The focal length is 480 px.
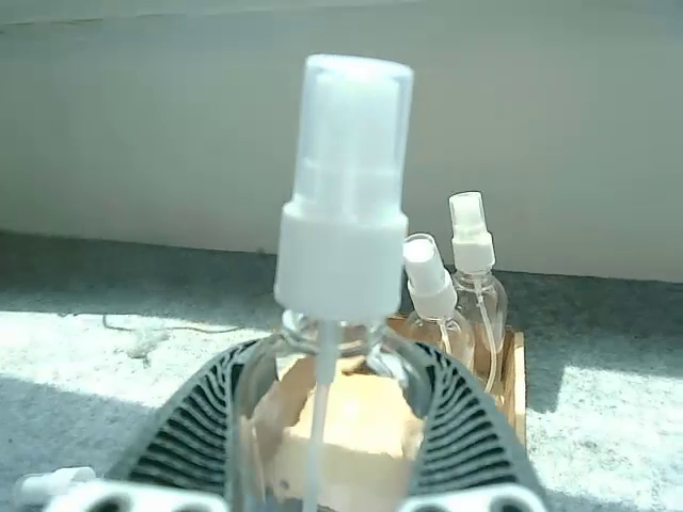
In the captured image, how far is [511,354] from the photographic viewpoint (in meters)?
0.32

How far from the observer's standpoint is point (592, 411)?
1.027 feet

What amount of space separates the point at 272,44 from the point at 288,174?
119 mm

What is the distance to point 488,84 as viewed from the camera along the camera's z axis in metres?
0.39

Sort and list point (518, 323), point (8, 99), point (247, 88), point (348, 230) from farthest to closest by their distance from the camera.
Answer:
point (8, 99) → point (247, 88) → point (518, 323) → point (348, 230)

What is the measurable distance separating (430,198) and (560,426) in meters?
0.22

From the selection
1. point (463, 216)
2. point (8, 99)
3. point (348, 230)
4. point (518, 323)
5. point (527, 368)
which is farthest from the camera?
point (8, 99)

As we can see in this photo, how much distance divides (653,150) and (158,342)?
431 mm

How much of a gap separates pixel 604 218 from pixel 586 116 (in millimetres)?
91

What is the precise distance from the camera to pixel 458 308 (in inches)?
11.05

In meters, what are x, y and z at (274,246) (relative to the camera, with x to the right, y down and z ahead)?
(-0.086, -0.011, 0.525)

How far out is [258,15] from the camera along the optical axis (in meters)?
0.40

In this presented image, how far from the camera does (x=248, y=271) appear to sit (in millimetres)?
498

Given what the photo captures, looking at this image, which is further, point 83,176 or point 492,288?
point 83,176

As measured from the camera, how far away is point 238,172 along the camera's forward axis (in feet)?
1.61

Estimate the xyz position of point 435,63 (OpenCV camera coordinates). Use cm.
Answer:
(6.6, -15.5, 38.8)

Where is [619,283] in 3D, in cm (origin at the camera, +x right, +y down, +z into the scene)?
(23.8, 2.4, 43.2)

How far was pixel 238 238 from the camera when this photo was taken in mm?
532

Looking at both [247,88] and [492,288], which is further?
[247,88]

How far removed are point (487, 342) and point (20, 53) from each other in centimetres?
52.8

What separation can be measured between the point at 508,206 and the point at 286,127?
217 millimetres

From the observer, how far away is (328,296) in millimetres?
77
